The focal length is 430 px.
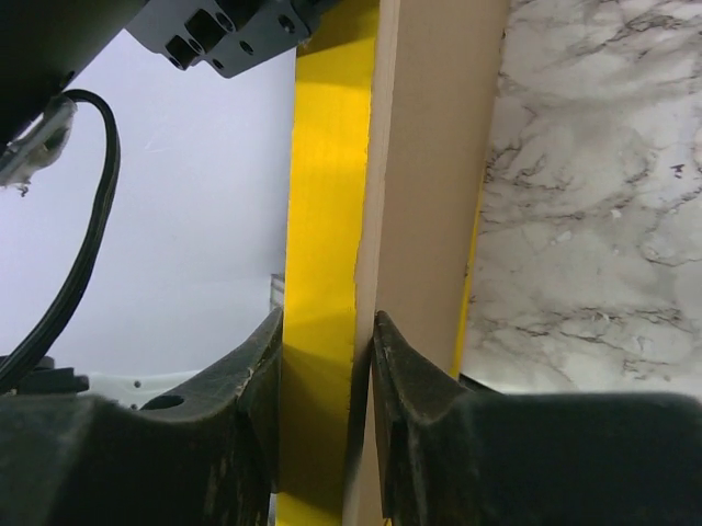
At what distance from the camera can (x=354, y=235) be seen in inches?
4.16

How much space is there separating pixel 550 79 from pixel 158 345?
64.2 centimetres

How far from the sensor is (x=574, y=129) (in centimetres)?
33.4

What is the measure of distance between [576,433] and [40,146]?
0.284ft

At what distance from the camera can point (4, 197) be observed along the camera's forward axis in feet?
1.729

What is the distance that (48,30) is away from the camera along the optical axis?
61 mm

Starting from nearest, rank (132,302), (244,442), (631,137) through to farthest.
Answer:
(244,442)
(631,137)
(132,302)

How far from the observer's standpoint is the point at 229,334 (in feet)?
2.449

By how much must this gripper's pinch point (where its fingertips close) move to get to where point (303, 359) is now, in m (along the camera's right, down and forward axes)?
(-0.008, 0.005, -0.036)

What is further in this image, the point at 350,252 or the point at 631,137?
the point at 631,137

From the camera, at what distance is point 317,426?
114 mm

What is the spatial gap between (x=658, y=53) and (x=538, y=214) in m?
0.135

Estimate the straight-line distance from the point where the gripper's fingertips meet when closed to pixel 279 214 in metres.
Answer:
0.615

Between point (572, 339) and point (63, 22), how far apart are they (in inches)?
14.47

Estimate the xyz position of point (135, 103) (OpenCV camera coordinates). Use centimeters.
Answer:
(-30.0, -22.3, 58.3)

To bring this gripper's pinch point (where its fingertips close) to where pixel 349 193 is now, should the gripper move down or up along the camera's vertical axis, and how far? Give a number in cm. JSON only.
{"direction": "up", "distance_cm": 3.7}

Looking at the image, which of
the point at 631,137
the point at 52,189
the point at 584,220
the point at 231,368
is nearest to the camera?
the point at 231,368

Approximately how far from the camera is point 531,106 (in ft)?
1.185

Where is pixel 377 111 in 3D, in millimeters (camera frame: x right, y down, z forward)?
(6, -38, 105)

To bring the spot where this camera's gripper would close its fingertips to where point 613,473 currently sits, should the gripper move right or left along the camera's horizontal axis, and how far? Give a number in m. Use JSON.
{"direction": "right", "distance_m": 0.024}

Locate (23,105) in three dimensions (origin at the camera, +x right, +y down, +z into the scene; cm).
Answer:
(-5.1, -2.5, 6.6)

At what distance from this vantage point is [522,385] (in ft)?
1.249

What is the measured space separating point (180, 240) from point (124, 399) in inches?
15.20

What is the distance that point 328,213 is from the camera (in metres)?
0.107

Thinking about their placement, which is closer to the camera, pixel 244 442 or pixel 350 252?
pixel 244 442

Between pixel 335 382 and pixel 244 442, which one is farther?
pixel 335 382

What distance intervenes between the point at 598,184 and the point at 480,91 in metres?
0.114
